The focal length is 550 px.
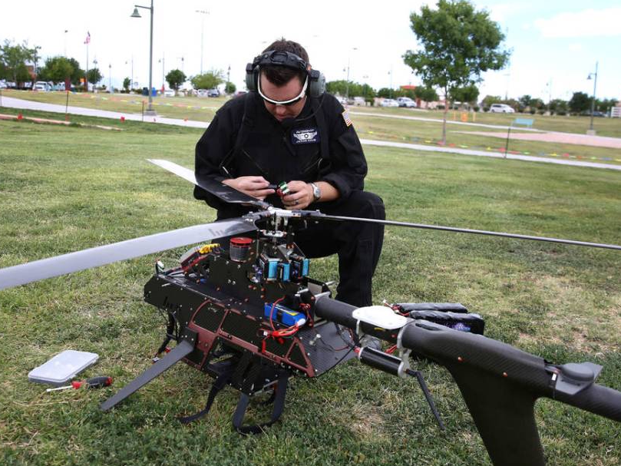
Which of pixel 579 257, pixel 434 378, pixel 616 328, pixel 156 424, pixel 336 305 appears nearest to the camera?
pixel 336 305

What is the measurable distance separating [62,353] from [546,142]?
36.1m

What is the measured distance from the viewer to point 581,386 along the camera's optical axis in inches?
64.3

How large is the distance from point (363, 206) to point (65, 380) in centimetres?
205

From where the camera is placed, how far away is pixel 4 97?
38.1 m

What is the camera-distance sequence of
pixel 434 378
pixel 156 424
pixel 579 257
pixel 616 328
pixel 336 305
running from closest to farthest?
pixel 336 305 → pixel 156 424 → pixel 434 378 → pixel 616 328 → pixel 579 257

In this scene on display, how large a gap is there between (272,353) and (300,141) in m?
1.44

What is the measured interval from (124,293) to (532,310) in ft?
11.5

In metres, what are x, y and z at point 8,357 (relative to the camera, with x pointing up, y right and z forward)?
(-0.77, -1.88, 3.40)

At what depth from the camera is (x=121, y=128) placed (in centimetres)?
2147

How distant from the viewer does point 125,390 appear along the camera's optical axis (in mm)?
2895

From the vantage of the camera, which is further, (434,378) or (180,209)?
(180,209)

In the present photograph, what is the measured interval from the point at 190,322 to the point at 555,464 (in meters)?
2.03

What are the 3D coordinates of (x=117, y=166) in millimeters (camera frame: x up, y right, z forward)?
(1308, -3817, 10839)

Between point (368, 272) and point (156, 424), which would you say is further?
point (368, 272)

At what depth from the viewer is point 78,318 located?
4013mm

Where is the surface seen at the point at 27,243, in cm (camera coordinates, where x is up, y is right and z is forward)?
(-11, -286, 552)

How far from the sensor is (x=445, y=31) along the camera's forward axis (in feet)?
84.3

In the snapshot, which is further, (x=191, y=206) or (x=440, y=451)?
(x=191, y=206)

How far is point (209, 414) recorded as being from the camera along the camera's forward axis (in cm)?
295

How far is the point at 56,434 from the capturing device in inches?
107

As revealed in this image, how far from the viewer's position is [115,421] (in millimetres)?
2804

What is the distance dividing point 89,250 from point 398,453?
1.77 m
